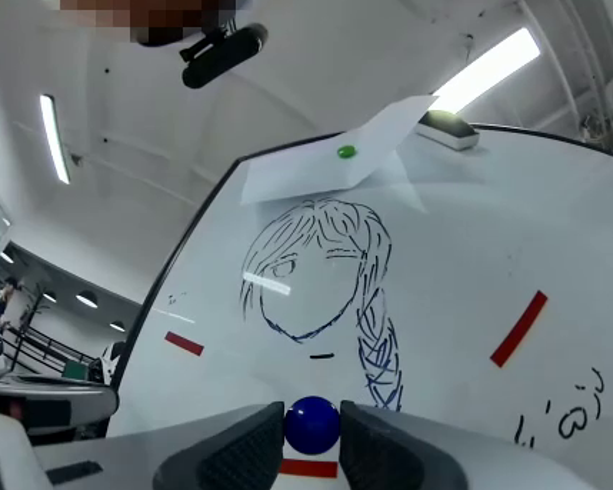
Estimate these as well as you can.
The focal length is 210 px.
Q1. How far does pixel column 160, row 182 lie from the point of view of this shot? (in inches) Digits only.
A1. 111.9

Q2. Find a blue magnet and give the pixel.
A2. column 313, row 422

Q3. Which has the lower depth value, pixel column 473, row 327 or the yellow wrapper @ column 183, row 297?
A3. Not visible

Q4. Give a pixel on a whiteboard, and its distance along the optical axis in inches.
A4. column 472, row 257, 6.3 inches

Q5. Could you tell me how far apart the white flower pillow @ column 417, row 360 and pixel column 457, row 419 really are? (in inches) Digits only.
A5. No white flower pillow in this image

